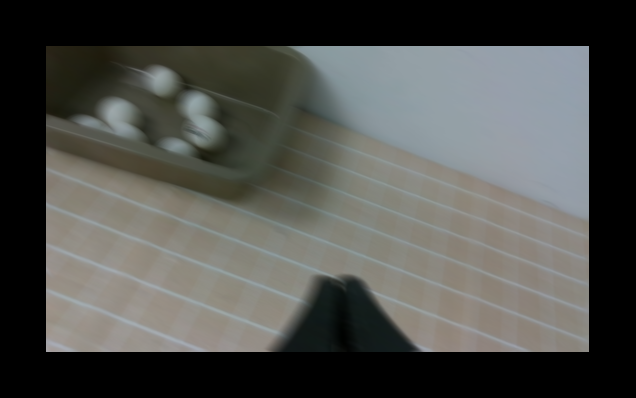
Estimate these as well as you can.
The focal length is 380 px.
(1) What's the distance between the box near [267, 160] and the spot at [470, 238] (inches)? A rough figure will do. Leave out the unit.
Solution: 11
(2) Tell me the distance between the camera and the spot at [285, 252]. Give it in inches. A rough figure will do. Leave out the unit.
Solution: 17
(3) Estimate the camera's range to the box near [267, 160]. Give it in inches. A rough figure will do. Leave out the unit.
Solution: 15
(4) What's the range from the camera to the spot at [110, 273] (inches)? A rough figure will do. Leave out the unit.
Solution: 15
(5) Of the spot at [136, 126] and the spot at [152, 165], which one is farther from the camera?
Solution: spot at [136, 126]
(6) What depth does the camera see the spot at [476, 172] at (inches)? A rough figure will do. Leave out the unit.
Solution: 22
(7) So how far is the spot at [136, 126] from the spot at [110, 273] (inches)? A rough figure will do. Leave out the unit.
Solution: 8
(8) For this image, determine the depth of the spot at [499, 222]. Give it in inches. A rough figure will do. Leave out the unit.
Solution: 21
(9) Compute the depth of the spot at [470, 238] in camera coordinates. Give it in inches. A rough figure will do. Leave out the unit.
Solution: 20
